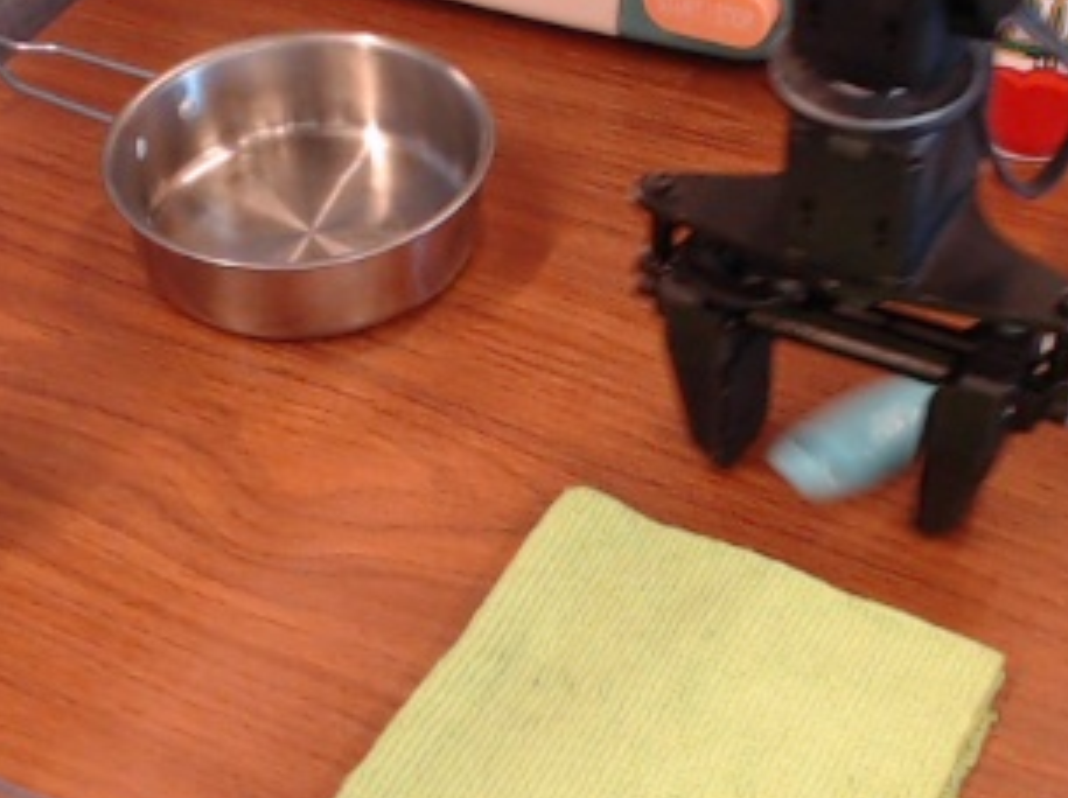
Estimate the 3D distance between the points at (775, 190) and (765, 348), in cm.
4.5
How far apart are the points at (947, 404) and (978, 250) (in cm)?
3.3
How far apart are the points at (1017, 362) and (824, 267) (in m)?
0.044
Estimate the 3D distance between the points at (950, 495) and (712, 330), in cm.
6.3
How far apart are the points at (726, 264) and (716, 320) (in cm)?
1.3
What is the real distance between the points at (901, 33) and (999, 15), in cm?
2.1
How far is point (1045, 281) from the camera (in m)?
0.437
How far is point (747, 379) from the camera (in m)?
0.489
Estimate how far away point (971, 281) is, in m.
0.437
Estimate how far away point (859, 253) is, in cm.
43.5
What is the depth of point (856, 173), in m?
0.422
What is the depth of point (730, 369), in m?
0.475
